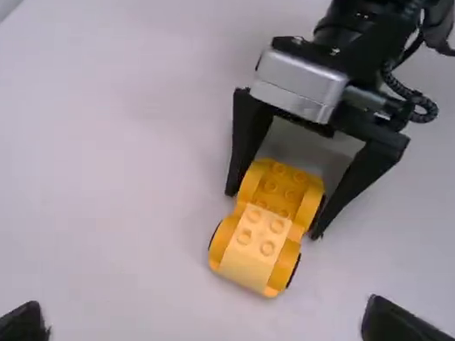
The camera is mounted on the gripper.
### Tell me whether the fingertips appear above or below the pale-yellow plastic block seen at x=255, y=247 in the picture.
below

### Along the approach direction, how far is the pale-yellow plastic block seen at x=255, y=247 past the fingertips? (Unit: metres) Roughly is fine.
0.11

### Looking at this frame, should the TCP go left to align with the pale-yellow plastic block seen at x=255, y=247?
no

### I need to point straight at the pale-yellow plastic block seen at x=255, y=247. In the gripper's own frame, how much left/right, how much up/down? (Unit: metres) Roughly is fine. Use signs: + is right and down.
[0.03, 0.05]

